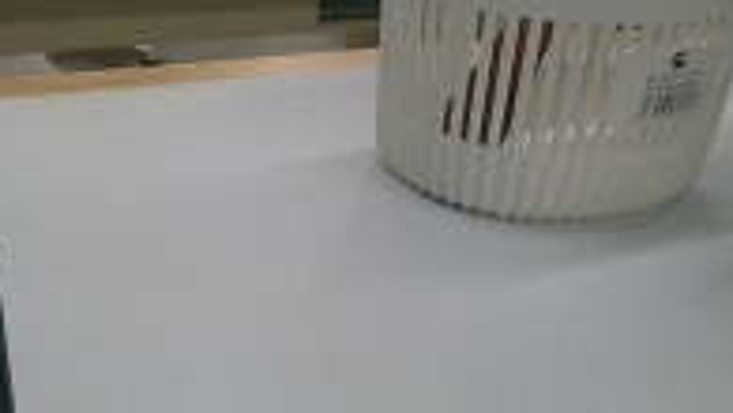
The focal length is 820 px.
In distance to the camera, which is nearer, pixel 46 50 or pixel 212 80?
pixel 212 80

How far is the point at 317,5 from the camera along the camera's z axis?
5.291 ft

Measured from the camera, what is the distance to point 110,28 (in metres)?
1.447

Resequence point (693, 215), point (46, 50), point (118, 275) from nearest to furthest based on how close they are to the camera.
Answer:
point (118, 275) → point (693, 215) → point (46, 50)

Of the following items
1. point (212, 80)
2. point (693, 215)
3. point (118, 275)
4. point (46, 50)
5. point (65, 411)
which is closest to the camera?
point (65, 411)

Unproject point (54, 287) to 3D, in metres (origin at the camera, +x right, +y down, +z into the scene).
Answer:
(-0.105, 0.027, 0.266)

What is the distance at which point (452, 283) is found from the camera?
0.949 ft

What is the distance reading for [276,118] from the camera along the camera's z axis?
1.371 ft

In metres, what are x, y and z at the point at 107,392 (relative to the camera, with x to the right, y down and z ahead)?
(-0.073, 0.052, 0.222)

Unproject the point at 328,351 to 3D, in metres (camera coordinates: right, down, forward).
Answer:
(-0.012, 0.044, 0.248)

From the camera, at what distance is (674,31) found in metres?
0.299

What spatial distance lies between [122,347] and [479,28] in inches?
6.61

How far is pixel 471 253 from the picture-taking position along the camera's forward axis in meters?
0.308

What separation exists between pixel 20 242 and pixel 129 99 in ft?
0.503

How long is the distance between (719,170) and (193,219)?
24.8 cm

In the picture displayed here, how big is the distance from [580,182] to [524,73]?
5.1cm

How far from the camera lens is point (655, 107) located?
1.029 feet

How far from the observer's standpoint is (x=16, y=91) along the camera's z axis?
462 mm

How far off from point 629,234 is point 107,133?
0.237 metres

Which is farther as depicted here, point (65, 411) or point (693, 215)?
point (693, 215)

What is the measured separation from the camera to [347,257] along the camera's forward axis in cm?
29.9

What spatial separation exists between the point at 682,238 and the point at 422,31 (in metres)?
0.132

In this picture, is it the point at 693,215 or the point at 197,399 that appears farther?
the point at 693,215
